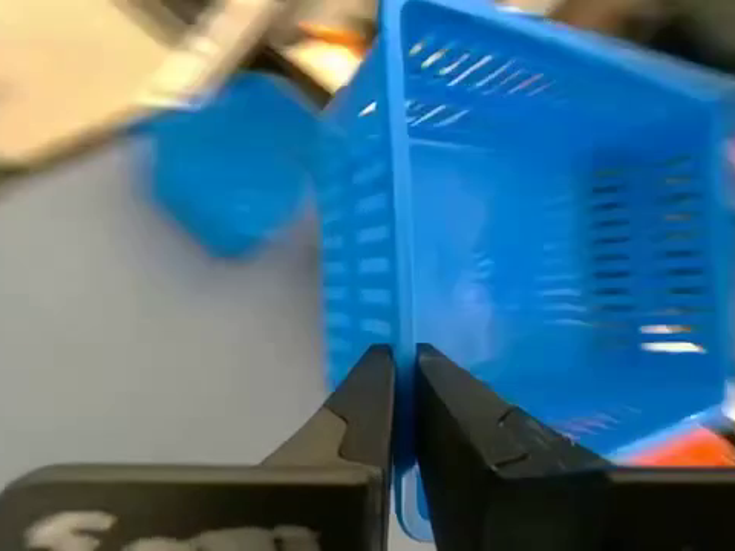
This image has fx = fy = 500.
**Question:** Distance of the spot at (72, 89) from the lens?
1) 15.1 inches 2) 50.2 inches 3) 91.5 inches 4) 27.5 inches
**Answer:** 1) 15.1 inches

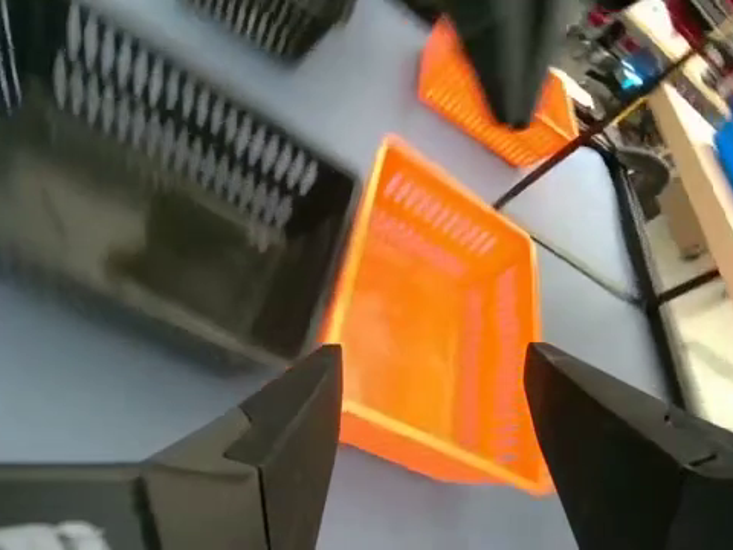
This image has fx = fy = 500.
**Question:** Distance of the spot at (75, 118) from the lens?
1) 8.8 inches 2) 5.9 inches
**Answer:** 1) 8.8 inches

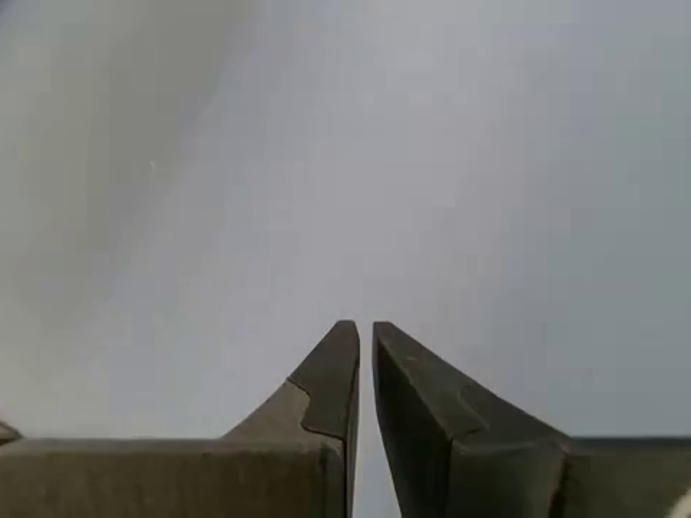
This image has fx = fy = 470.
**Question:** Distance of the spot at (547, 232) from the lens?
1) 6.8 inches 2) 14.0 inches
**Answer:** 1) 6.8 inches

